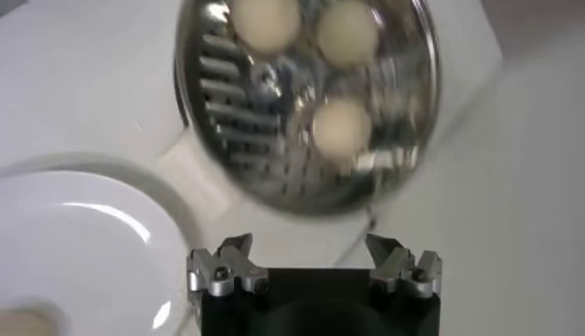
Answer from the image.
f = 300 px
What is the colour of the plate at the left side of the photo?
The plate is white.
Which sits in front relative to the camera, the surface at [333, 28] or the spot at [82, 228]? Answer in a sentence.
The surface at [333, 28] is closer.
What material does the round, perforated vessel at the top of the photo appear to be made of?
Shiny metal.
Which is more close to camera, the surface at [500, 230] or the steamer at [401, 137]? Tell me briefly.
The steamer at [401, 137], by the look of it.
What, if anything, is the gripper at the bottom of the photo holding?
The gripper is not holding anything.
